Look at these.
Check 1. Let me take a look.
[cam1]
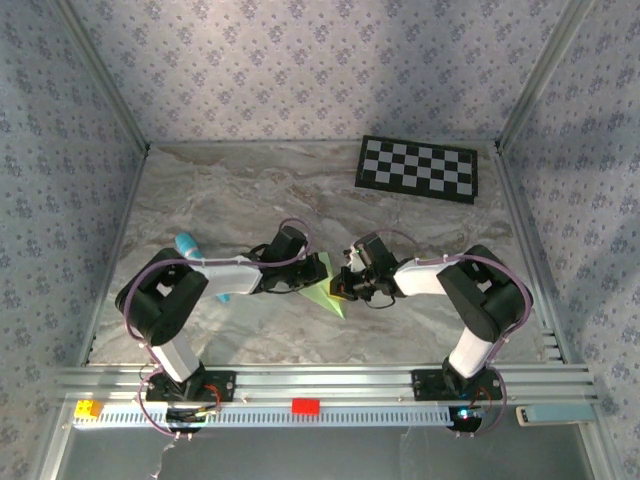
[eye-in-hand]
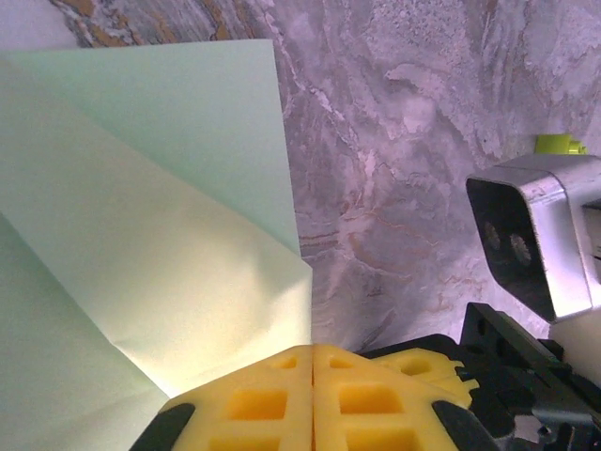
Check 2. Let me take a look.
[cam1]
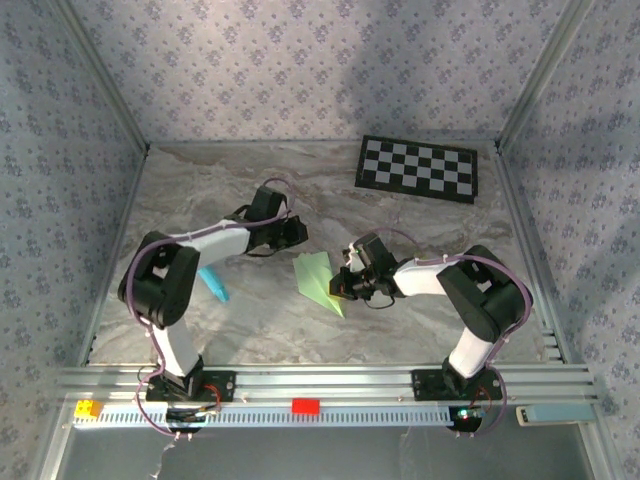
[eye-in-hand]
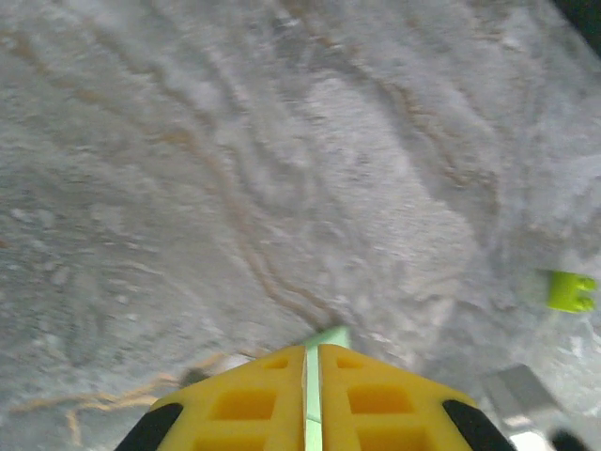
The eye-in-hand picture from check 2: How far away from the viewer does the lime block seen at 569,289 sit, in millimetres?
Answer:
295 millimetres
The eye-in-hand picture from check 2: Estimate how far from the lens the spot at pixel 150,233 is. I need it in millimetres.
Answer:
120 millimetres
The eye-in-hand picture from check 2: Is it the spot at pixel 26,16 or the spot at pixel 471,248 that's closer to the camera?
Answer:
the spot at pixel 26,16
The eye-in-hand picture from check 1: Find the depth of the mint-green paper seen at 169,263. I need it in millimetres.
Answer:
89 millimetres
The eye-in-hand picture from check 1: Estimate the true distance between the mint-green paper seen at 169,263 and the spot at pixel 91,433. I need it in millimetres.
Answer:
43 millimetres
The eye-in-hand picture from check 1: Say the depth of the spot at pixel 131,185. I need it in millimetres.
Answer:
81 millimetres
